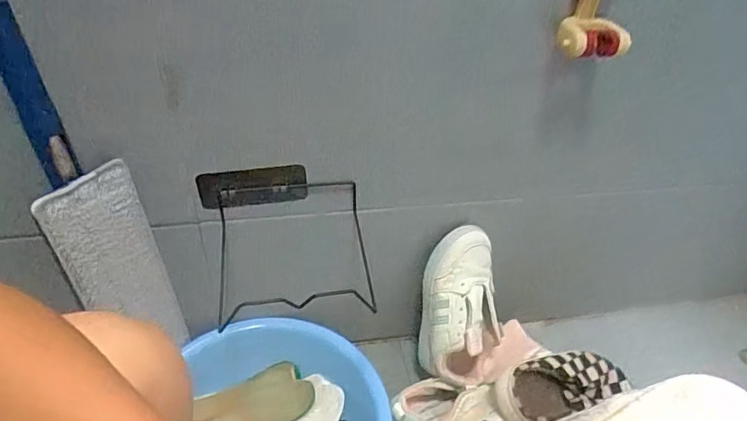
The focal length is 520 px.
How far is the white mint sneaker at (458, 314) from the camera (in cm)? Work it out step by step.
Edge pixels: (469, 224), (457, 386)
Actual size across the line of sight ~ 23.4 cm
Apparent size = sqrt((469 - 457)**2 + (386 - 224)**2) = 162 px
Distance from the camera = focal length * actual size / apparent size = 520 * 23.4 / 162 = 75.1 cm
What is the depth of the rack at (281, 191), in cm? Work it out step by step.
Edge pixels: (201, 206), (356, 186)
Actual size across the line of sight ~ 21.7 cm
Apparent size = sqrt((356 - 201)**2 + (206 - 186)**2) = 156 px
Distance from the camera = focal length * actual size / apparent size = 520 * 21.7 / 156 = 72.3 cm
